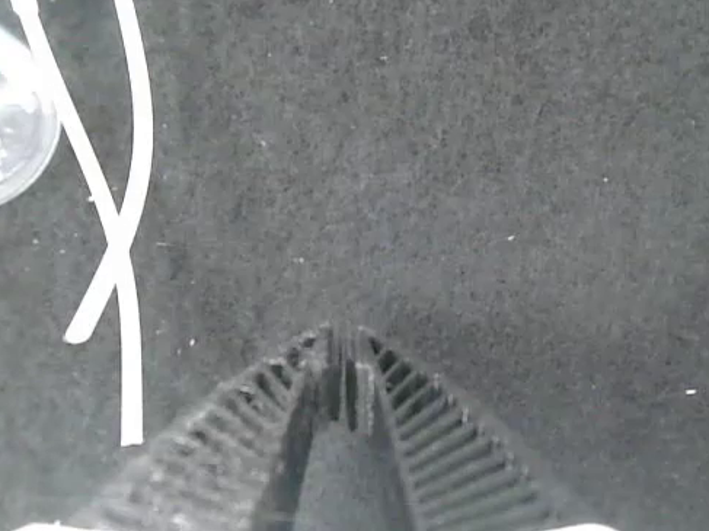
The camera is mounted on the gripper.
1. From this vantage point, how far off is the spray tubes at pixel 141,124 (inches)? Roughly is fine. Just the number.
7
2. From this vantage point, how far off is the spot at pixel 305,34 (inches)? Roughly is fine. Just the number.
7
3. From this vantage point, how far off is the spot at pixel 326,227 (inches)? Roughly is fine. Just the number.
7
